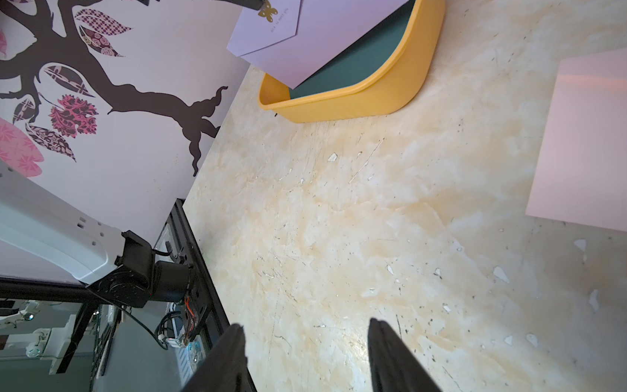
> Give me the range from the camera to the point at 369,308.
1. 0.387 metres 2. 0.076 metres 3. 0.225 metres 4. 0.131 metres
3
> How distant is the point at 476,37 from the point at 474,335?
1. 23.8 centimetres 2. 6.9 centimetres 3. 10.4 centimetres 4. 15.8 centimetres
1
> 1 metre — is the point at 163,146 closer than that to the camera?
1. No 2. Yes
2
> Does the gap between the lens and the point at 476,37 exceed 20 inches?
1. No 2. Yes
1
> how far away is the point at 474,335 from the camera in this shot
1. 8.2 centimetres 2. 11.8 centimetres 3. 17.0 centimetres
3
